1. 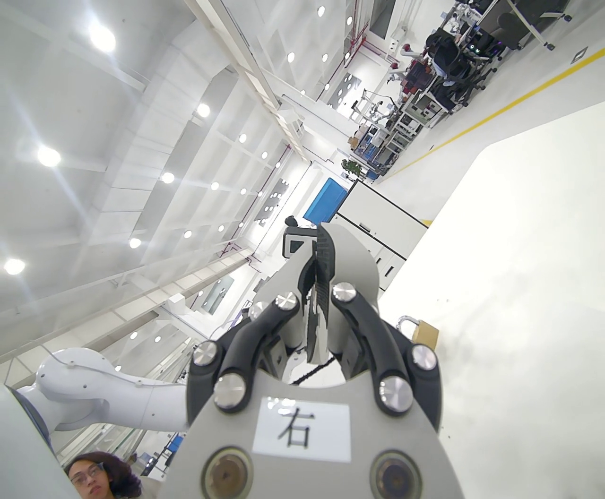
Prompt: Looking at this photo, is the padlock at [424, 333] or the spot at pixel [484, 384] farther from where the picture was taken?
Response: padlock at [424, 333]

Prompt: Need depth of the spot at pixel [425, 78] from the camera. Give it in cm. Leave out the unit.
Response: 379.2

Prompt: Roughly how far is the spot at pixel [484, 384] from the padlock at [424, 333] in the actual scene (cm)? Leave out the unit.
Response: 10.7

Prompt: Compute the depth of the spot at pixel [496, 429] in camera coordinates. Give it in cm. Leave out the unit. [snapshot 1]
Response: 17.4

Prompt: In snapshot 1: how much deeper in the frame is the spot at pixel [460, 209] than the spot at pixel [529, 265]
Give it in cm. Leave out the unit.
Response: 21.7

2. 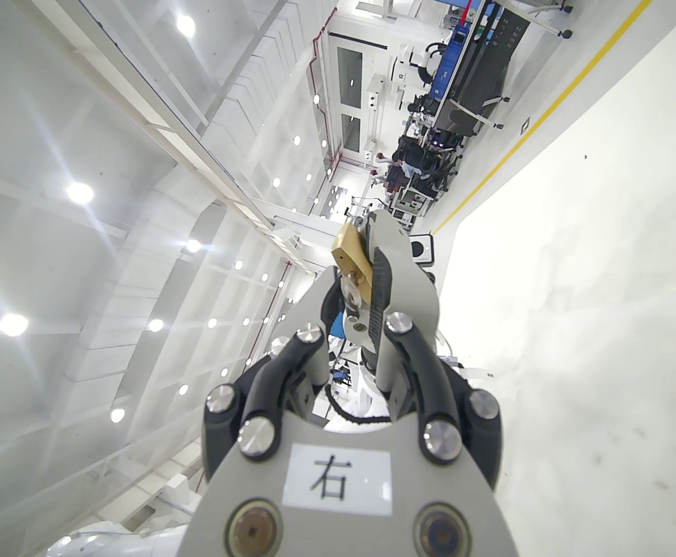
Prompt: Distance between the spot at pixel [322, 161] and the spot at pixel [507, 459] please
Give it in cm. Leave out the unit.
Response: 734.1

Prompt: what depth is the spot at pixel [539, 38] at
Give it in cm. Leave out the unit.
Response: 205.4

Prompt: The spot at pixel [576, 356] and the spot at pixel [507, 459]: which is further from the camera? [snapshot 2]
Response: spot at pixel [507, 459]

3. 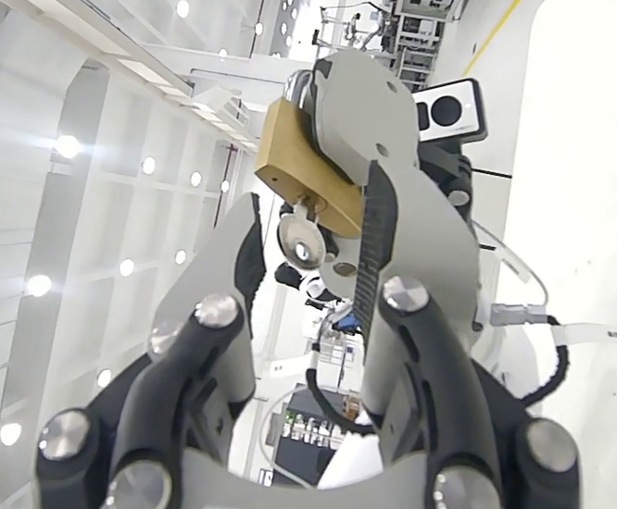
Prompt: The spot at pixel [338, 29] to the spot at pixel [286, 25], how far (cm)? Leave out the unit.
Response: 81.3

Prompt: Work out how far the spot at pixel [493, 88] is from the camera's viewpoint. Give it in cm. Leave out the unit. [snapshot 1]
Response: 264.1

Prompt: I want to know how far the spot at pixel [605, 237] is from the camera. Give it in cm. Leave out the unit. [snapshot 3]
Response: 38.1

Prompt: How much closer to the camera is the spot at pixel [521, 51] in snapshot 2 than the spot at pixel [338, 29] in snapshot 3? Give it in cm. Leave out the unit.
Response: 342.3

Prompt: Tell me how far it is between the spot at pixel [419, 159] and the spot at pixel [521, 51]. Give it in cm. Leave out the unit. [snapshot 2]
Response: 181.9

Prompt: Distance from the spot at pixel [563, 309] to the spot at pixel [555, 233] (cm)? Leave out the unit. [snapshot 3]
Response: 8.4

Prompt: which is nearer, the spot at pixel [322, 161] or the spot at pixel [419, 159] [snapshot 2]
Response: spot at pixel [419, 159]

